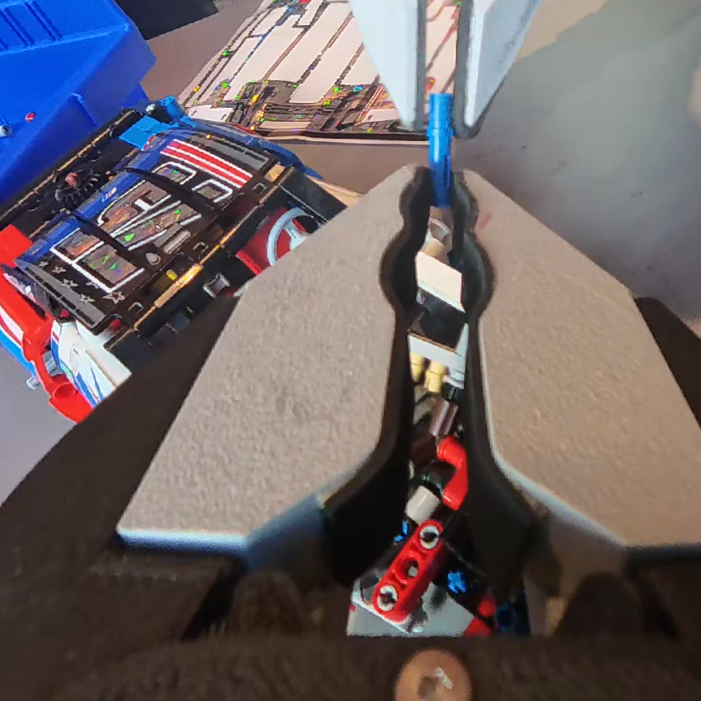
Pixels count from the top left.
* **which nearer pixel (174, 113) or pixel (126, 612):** pixel (126, 612)
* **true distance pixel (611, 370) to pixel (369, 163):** 24 centimetres
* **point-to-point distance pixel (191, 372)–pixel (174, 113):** 25 centimetres
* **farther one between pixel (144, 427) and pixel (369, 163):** pixel (369, 163)
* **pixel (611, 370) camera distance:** 8 centimetres
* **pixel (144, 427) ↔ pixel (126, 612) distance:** 2 centimetres
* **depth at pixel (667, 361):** 8 centimetres
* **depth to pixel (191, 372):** 9 centimetres
